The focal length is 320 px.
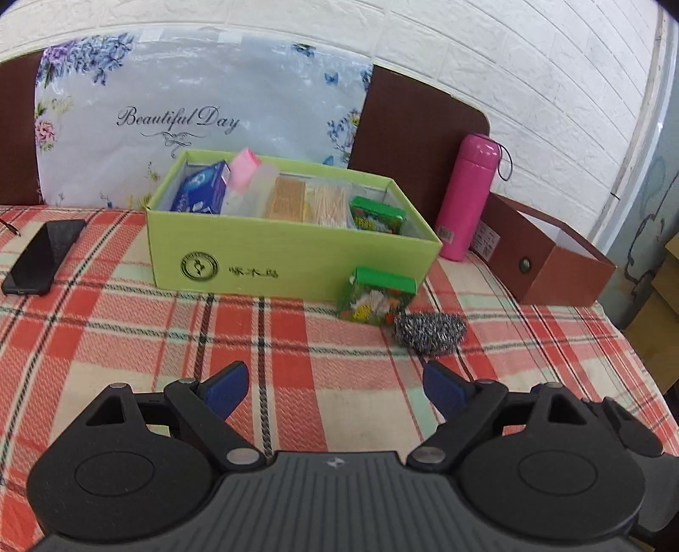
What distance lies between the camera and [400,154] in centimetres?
41.6

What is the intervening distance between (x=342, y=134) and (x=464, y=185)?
0.609 ft

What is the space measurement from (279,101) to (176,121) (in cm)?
13.5

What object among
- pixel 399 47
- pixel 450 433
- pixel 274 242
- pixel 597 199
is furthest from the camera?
pixel 597 199

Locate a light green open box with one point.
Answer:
(293,259)

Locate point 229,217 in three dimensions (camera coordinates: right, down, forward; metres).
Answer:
(-0.083, -0.055, 0.236)

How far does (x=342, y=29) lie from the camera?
1.010 ft

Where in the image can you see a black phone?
(42, 257)

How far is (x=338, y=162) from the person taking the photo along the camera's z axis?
40.6 centimetres

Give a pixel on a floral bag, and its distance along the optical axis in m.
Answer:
(199, 114), 0.327 m

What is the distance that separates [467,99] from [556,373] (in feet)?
1.357

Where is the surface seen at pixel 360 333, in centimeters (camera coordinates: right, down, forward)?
(2.5, 4.5, 30.3)

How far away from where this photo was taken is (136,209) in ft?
1.258

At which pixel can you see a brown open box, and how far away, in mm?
(547,259), 367 mm

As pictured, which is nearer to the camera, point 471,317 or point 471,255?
point 471,317

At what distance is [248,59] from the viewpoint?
0.298 meters

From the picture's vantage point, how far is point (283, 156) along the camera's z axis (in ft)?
1.268

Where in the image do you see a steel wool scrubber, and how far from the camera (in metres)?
(429, 332), 0.284 metres

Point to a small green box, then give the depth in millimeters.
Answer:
(377, 214), 325 millimeters

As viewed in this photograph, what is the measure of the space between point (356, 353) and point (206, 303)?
5.70 inches

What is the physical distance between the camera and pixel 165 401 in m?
0.082

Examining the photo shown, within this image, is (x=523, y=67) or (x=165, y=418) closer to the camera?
(x=165, y=418)

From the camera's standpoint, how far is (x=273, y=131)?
363 millimetres
